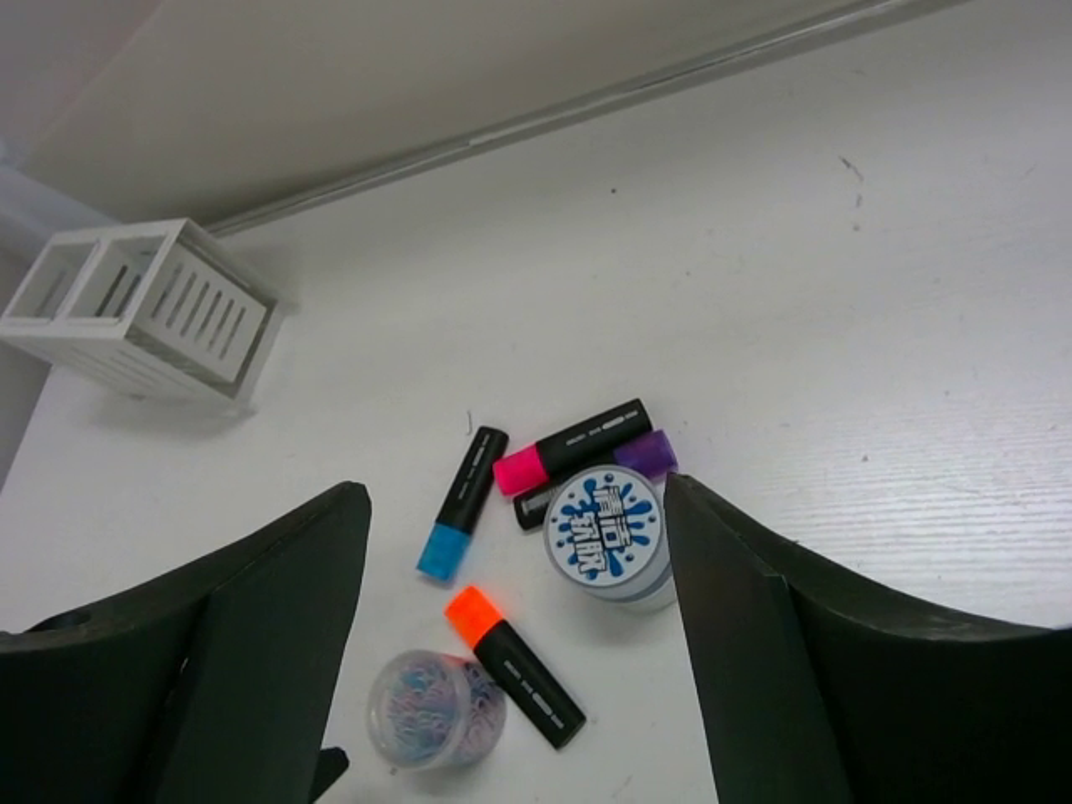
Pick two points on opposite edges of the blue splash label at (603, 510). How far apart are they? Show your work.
Real span ≈ 5.9 cm
Edges: (603, 466), (603, 585)
Span in the image = 585 − 466 = 119 px
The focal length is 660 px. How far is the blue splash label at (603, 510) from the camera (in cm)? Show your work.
Depth = focal length × real span / span in the image = 660 × 5.9 / 119 = 32.7 cm
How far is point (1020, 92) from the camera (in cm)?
40.7
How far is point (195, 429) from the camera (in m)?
0.594
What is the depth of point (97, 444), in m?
0.647
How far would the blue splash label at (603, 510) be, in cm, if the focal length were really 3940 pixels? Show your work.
Depth = focal length × real span / span in the image = 3940 × 5.9 / 119 = 195.3 cm
